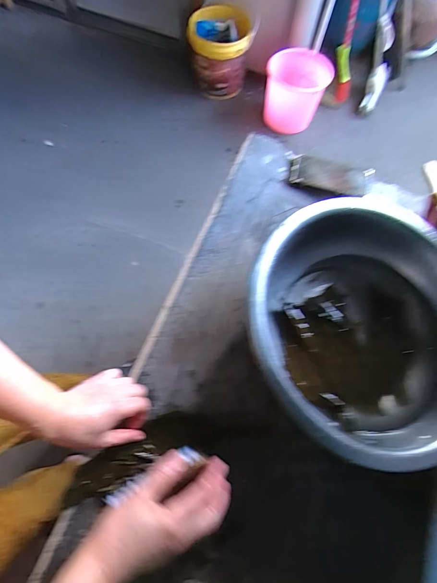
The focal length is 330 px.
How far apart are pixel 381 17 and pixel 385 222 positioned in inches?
74.20

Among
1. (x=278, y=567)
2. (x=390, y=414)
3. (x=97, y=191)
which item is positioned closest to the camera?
(x=278, y=567)

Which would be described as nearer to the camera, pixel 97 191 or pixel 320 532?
pixel 320 532

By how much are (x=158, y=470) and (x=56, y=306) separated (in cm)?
108.3

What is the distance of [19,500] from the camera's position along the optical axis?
62.5cm

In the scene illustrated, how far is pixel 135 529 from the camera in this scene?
1.042 ft

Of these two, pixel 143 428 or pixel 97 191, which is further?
pixel 97 191

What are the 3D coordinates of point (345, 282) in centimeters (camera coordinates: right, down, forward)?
(22.5, -1.7, 58.4)

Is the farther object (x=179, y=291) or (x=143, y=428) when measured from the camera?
(x=179, y=291)

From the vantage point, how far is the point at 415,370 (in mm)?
541

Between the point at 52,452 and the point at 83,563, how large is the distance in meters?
0.88

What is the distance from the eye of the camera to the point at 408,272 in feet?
1.86

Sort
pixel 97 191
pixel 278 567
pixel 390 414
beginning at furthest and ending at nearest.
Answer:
pixel 97 191 > pixel 390 414 > pixel 278 567

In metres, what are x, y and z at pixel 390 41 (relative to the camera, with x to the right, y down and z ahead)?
(0.887, -1.293, 1.708)

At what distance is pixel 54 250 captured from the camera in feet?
4.47

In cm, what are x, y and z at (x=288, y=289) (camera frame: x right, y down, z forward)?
(12.1, -0.4, 57.5)

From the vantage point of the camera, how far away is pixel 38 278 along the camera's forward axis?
1318 millimetres

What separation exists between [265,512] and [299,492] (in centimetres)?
5.8

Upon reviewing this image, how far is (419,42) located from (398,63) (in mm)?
139

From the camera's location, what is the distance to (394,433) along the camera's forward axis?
472mm

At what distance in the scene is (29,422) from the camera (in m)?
0.35

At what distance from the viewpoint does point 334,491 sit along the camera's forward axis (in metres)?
0.49

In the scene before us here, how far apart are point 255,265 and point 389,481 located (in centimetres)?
39.5
